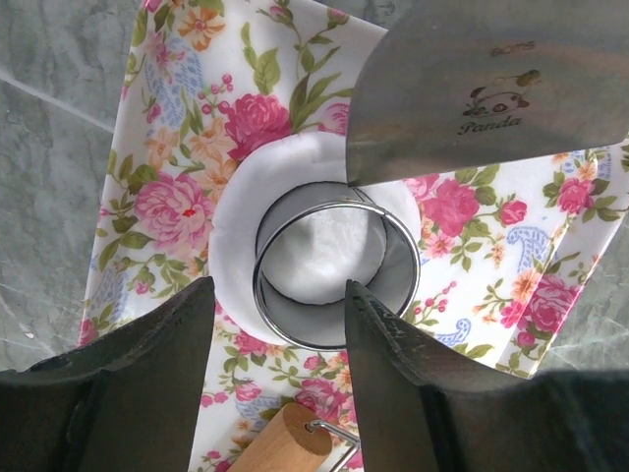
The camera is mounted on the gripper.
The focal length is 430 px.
Are the gripper and the white dough at pixel column 327, row 250 aligned to within 5 cm? True or false?
true
Do you know how far the fingertips are from the floral tray at pixel column 244, row 68? A rough figure will do. Use a full sentence.
From the fingertips, the distance to the floral tray at pixel column 244, row 68 comes to 8 cm.
How far must the end effector move forward until its tips are level with the white dough at pixel column 327, row 250? A rough figure will do. Use a full sentence.
The white dough at pixel column 327, row 250 lies ahead of the gripper tips, along the gripper axis, by 2 cm.
Under 10 cm from my fingertips to the wooden rolling pin at pixel column 290, row 449? True or false?
true
